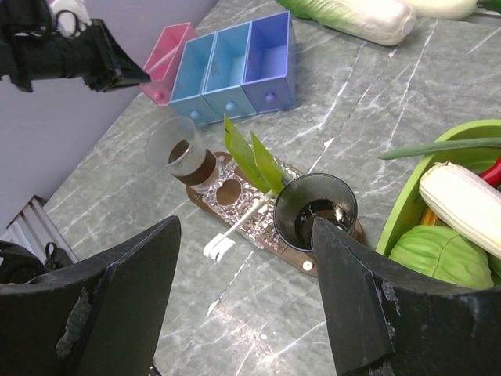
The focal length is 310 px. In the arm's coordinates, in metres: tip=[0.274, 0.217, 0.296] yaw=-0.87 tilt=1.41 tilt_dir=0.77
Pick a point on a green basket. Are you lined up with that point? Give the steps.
Green basket: pixel (409, 207)
Spot straight below the gripper: (343, 307)
Gap right in the image: about 0.095 m
Gap up in the image: about 0.089 m
Image right, in the arm's axes = (cos(yaw), sin(yaw)) = (cos(-0.87), sin(-0.87)) = (0.645, -0.764)
Image up, in the arm's axes = (-sin(yaw), cos(yaw)) = (0.764, 0.645)
Move = gap right * image right + gap up * image up = 0.095 * (0.645, -0.764) + 0.089 * (0.764, 0.645) = (0.129, -0.015) m
Target = tip + move = (0.274, 0.217) + (0.129, -0.015) = (0.403, 0.202) m
Distance to move = sqrt(0.129^2 + (-0.015)^2) = 0.130 m
Lined up (within 0.02 m)? 0.130 >= 0.02, so no
